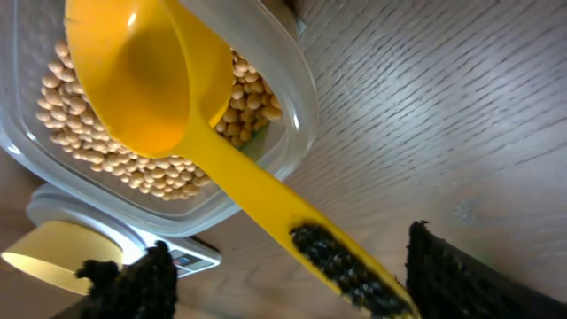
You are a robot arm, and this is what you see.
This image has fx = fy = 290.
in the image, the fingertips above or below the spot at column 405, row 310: Above.
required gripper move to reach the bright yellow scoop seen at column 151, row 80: 2.1 in to the left, 2.0 in up, 1.9 in forward.
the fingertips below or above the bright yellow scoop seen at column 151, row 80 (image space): Below.
